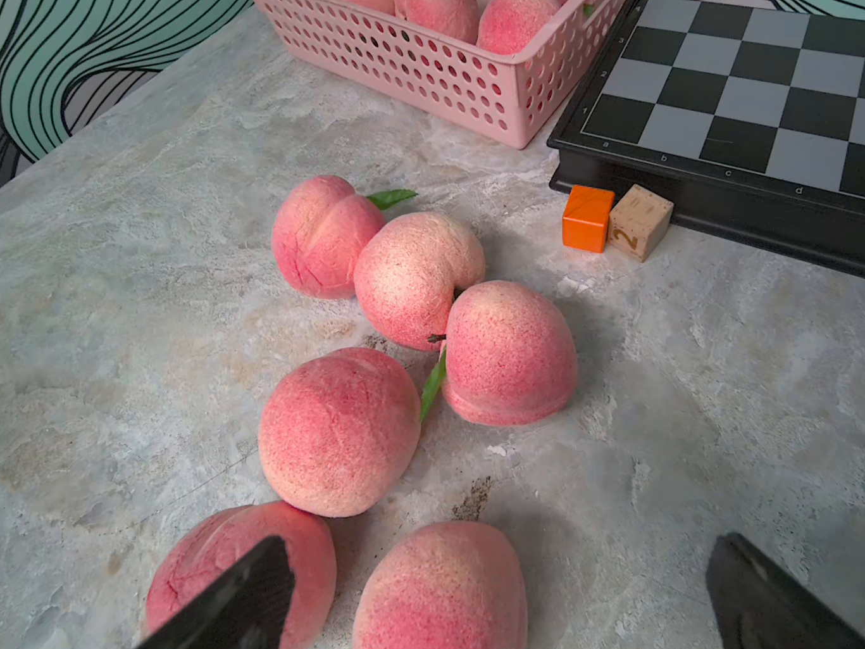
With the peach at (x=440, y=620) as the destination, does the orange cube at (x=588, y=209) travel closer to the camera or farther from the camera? closer
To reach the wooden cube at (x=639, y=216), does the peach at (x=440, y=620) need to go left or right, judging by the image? right
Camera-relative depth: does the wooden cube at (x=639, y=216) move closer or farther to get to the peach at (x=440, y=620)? closer
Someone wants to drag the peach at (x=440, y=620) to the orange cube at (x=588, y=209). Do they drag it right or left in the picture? right
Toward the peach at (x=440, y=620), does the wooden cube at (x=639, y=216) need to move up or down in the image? down
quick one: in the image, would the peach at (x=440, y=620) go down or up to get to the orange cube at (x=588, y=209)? up
